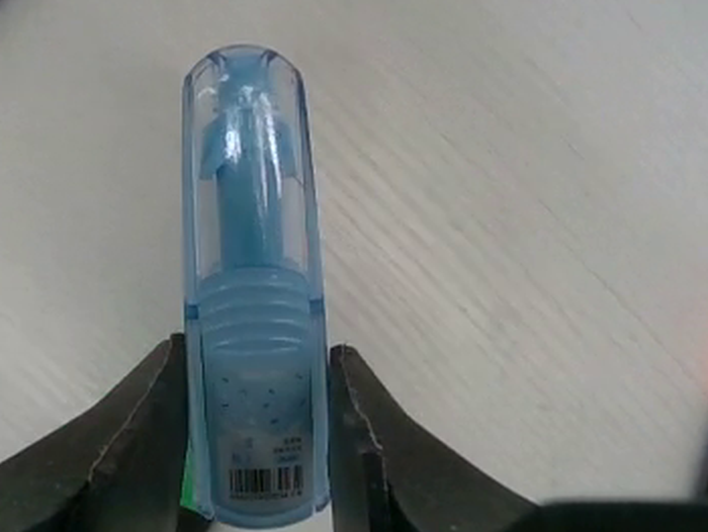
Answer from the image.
How far from the camera would you say pixel (557, 377) is, in cm? Round it. Just the number. 23
What's the z-distance of pixel (444, 170) from the camera, in cm? Round it. Just the number. 22
In this image, which is closer: pixel (385, 138) or pixel (292, 363)? pixel (292, 363)
How far from the camera would you say pixel (409, 81) is, in cm? Round it. Just the number. 22
How far does pixel (166, 225) lie from the point of view of this shot, in cm? Round it. Just the number. 21
Depth estimate for pixel (468, 259), please. (Unit: cm) Round it. Just the number. 22
what's the real distance pixel (292, 363) to pixel (385, 138)
(Unit: cm) Round it. Just the number. 10
Distance between pixel (166, 225) and pixel (557, 377) please
(Unit: cm) Round it. Just the number. 12
